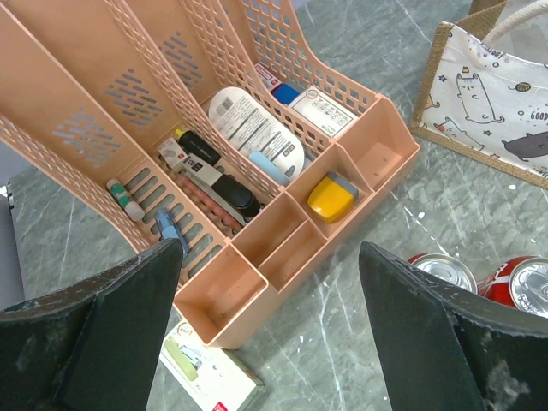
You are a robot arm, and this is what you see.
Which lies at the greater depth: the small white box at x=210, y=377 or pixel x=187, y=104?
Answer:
Pixel x=187, y=104
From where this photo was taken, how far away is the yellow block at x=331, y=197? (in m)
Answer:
0.391 meters
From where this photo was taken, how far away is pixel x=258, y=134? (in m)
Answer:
0.458 meters
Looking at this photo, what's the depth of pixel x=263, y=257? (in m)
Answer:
0.409 meters
